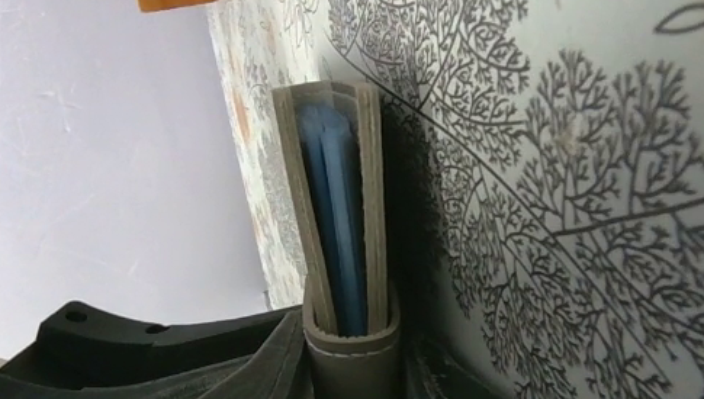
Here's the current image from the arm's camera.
1. Which sits in front relative to the camera, the point at (581,269) or the point at (15,129)?
point at (581,269)
2. Distance of the point at (510,373) from camera < 220 millimeters?
yes
3. 200 millimeters: is the point at (382,285) farther than that from the camera?
no
4. Is the point at (540,97) more distant from the camera than 50 millimeters?
yes
5. The point at (524,6) is how far from the camera, in millimetres?
72
6. How far back from the lens is the point at (511,145), in millimetres?
82
7. Estimate how far the point at (511,145) lies from the point at (540,97) in the physical scene. I need it in millimetres.
11
8. What is the direct line distance between the point at (510,373) and the point at (581,269), in millimetres?
33
